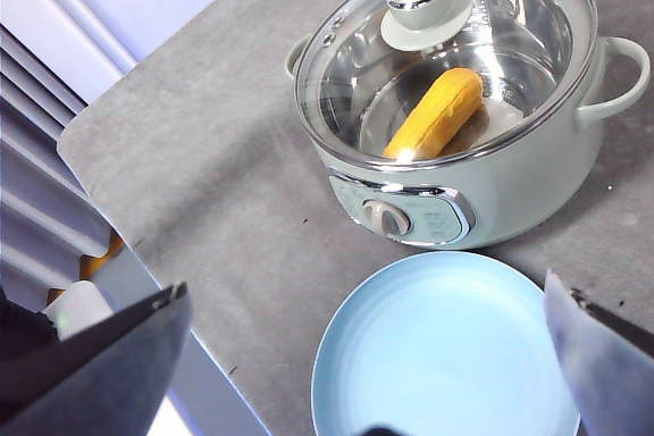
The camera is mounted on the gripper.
Ranked by vertical place in the image, with rank 1 nearest the top edge, which of the lid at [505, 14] or the corn has the lower-numbered rank? Return JSON.
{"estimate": "the lid"}
If I crop the image to keep only what lies left of the gripper, will the lid still be in the crop? Return JSON.
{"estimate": "no"}
Once the picture is rotated 180 degrees, which would have the smaller top-origin y pixel value, the corn or the lid? Return JSON.
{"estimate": "the corn"}
If a tag for the gripper must sit beside it facing the corn, should it go on the gripper's right or left side? Return JSON.
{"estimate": "right"}
